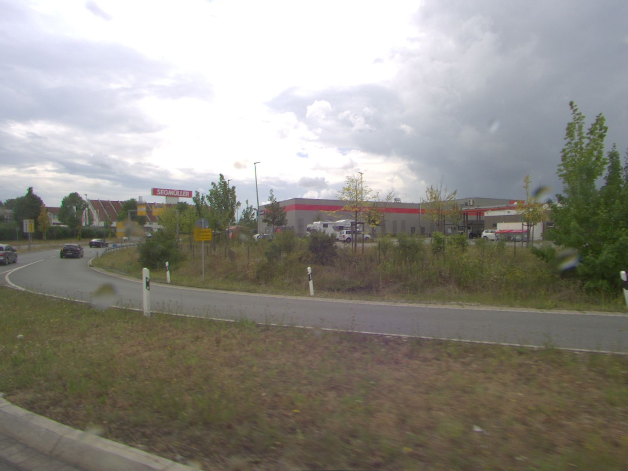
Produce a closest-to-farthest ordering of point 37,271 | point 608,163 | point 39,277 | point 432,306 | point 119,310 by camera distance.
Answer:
point 119,310
point 432,306
point 608,163
point 39,277
point 37,271

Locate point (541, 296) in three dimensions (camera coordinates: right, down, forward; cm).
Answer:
(792, 203, 1299)

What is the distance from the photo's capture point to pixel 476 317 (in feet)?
29.0

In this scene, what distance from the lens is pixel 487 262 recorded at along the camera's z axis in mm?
16456

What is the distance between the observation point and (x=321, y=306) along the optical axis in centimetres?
1086

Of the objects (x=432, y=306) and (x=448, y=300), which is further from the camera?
(x=448, y=300)

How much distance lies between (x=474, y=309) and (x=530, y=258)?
8118 millimetres

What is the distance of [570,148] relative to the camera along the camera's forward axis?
1573cm

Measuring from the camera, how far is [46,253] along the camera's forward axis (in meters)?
44.7

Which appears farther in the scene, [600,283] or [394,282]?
[394,282]

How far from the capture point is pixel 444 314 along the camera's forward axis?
9.64 meters

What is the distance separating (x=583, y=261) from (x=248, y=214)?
4761cm

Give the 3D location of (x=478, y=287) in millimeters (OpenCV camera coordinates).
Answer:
(6282, 1912, 14365)

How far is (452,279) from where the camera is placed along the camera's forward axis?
15344 millimetres

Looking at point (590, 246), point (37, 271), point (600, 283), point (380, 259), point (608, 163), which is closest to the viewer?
point (600, 283)

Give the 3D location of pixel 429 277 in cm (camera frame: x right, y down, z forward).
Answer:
(475, 165, 1559)

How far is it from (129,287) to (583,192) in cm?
1837

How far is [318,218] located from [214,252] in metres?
35.8

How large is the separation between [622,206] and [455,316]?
867 cm

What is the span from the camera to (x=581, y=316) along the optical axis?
29.9ft

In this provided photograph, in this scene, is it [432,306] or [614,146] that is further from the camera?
[614,146]

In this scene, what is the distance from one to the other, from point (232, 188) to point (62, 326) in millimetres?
27492

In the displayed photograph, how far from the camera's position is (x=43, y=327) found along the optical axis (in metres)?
7.14
